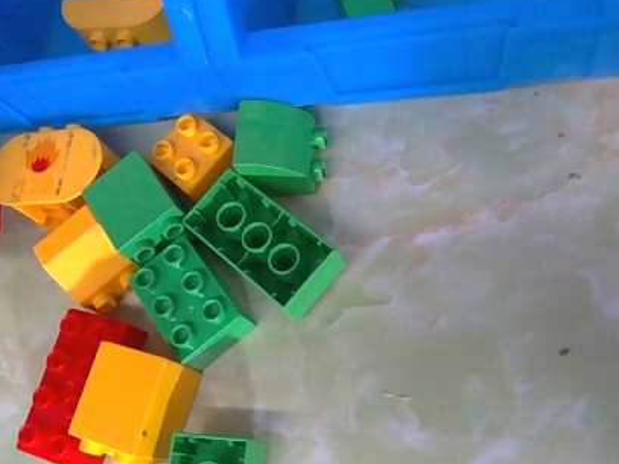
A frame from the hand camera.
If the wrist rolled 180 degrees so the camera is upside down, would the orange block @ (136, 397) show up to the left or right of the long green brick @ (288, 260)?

right

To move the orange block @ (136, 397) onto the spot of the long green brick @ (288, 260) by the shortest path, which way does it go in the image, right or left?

right

